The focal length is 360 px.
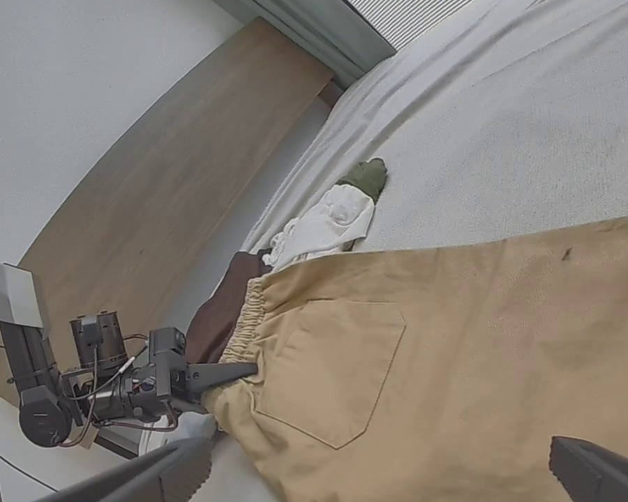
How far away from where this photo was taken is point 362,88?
3.748 feet

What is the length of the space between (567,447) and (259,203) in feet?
3.72

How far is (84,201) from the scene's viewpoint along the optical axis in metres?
0.93

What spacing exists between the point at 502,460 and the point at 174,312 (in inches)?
37.81

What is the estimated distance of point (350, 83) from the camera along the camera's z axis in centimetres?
138.6

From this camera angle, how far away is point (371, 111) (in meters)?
0.82

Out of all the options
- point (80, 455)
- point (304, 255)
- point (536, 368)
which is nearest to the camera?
point (536, 368)

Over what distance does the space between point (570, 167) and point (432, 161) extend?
21.4 cm

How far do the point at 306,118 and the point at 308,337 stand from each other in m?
1.14

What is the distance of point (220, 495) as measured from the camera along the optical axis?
14.91 inches

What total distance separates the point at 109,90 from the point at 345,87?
876mm

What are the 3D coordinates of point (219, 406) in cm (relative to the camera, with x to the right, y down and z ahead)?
(-9.7, 15.2, 34.1)

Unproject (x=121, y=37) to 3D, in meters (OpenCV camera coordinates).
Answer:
(-0.677, -0.716, 1.079)

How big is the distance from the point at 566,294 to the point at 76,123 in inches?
48.93

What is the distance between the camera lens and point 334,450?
24.0cm

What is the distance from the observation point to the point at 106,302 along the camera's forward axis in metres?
0.90

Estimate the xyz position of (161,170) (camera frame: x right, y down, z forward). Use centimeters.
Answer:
(-45.0, -23.4, 103.2)

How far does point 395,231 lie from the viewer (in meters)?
0.41

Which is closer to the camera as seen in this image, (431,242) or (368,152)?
(431,242)

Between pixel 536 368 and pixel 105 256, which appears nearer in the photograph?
pixel 536 368

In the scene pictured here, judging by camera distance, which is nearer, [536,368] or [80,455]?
[536,368]

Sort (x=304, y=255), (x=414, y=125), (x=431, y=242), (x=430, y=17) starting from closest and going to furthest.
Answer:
1. (x=431, y=242)
2. (x=304, y=255)
3. (x=414, y=125)
4. (x=430, y=17)

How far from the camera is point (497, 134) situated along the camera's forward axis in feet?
1.15
